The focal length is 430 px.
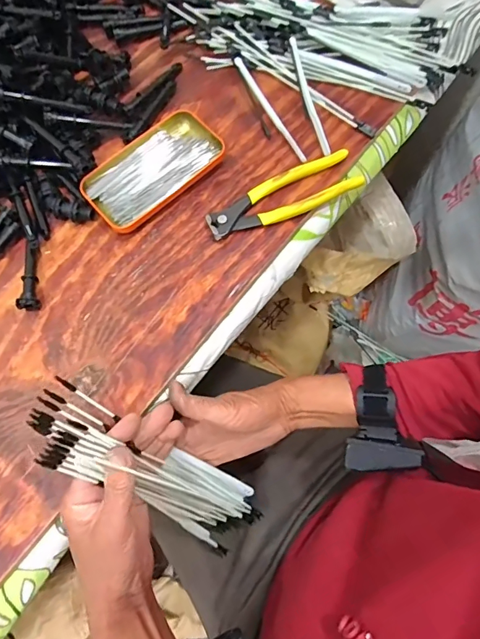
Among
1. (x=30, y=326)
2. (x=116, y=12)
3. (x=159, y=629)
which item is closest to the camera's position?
(x=159, y=629)

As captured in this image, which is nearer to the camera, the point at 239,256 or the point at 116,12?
the point at 239,256

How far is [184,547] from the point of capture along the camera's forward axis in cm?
52.1

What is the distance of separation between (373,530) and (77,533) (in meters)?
0.23

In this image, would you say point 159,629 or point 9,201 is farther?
point 9,201

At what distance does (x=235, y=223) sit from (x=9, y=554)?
35.3 centimetres

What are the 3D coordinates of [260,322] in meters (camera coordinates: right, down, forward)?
(0.041, 0.007, 0.878)

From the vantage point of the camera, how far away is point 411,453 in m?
0.39

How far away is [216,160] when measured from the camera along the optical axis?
17.61 inches

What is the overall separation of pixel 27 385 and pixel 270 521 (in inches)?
12.36

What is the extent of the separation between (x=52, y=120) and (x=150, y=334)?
0.787ft

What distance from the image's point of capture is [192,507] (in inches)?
16.97

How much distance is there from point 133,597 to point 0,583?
0.11 metres

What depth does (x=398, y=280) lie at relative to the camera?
803 mm

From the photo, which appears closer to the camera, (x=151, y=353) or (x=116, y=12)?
(x=151, y=353)

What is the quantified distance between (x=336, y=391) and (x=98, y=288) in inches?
9.92

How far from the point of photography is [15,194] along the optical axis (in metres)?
0.43

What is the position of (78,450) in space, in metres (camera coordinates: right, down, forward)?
(-0.120, 0.097, 0.317)

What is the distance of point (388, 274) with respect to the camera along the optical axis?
33.79 inches

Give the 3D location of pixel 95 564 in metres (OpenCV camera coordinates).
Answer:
(-0.108, 0.183, 0.320)

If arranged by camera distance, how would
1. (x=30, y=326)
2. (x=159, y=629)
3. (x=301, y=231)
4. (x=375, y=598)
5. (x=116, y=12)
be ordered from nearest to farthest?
(x=375, y=598), (x=159, y=629), (x=30, y=326), (x=301, y=231), (x=116, y=12)

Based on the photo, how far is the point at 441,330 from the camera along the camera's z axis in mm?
738

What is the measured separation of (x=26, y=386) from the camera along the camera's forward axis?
39.3cm
